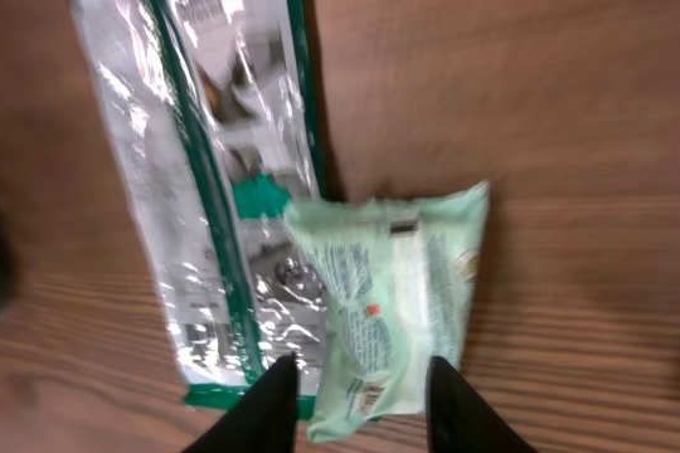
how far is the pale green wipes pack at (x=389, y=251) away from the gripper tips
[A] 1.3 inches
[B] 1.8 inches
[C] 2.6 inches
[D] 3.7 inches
C

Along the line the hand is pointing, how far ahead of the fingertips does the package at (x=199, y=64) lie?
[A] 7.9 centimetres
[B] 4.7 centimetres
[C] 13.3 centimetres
C

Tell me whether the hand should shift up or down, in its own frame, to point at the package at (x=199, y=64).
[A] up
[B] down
A

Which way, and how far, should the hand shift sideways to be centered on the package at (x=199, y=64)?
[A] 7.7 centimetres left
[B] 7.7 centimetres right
A

